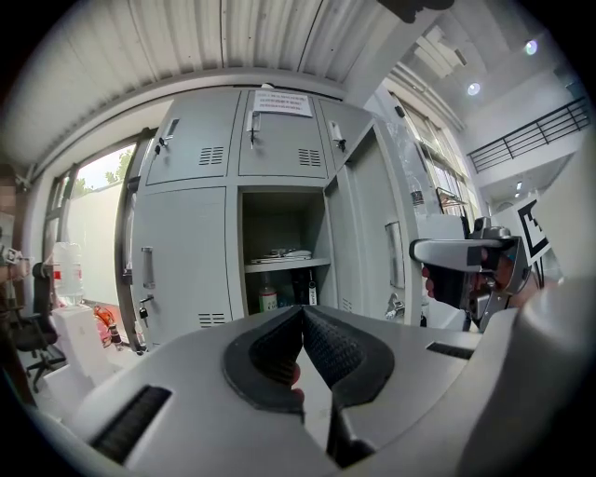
The distance from the camera to the spot at pixel (169, 199) comes out to 28.5cm.
The distance from the camera to the spot at pixel (331, 184) is 36.2cm.
From the viewpoint of this photo, the spot at pixel (176, 198) is 29.0cm away.
Along the camera's viewing axis, the spot at pixel (271, 149) is 36.9cm out.
